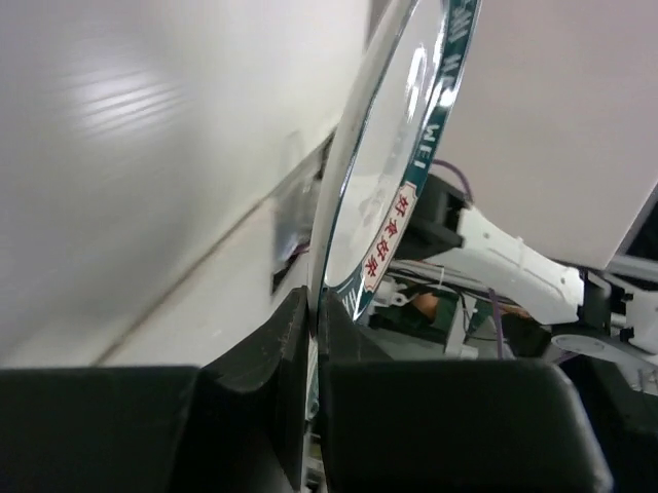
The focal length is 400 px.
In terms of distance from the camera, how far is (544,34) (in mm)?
711

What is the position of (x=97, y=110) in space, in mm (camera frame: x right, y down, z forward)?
(-92, -54, 156)

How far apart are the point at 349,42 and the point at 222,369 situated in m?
0.52

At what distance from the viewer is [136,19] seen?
16.4cm

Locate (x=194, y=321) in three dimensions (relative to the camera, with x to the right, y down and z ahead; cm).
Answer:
(-9.5, 5.2, 27.8)

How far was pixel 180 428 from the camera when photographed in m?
0.03

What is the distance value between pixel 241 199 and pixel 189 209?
71mm

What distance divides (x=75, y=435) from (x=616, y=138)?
986mm

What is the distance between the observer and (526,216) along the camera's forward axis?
921 millimetres

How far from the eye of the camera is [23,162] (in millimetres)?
133

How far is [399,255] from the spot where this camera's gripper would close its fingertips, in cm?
28.1

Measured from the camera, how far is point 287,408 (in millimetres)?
77

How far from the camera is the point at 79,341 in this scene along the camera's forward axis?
0.587ft

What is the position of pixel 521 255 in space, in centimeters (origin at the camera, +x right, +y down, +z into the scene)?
(20.9, 0.9, 44.4)

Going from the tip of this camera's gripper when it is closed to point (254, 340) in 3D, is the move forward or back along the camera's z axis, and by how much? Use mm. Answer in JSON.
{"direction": "back", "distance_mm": 55}

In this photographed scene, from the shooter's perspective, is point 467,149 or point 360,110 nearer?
point 360,110

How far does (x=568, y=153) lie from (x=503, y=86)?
201 mm

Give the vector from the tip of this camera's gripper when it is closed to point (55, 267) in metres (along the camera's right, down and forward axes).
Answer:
(-0.102, -0.011, 0.006)

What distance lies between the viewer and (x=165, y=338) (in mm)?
245

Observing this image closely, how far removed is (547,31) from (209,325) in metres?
0.77

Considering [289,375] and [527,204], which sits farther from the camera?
[527,204]

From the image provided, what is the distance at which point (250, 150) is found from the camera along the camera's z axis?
0.994 ft

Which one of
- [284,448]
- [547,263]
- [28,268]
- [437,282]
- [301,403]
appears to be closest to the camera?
[284,448]

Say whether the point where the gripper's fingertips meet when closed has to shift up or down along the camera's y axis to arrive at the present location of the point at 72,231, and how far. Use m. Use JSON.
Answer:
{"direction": "up", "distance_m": 0.025}

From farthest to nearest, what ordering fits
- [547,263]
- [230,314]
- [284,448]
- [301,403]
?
[547,263]
[230,314]
[301,403]
[284,448]

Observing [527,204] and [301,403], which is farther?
[527,204]

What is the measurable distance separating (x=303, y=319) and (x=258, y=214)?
0.778ft
